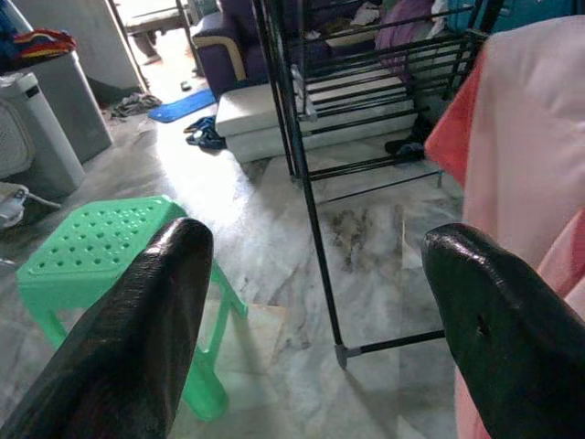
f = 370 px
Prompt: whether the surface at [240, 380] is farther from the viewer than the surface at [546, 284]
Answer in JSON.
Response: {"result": true}

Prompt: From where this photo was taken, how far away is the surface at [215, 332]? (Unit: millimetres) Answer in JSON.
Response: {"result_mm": 801}

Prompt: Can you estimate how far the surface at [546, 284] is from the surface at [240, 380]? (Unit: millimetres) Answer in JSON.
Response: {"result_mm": 859}

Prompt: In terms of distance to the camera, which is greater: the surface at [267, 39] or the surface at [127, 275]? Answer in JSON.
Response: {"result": "surface at [267, 39]"}

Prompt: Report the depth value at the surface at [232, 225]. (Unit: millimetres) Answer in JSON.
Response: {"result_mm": 1283}

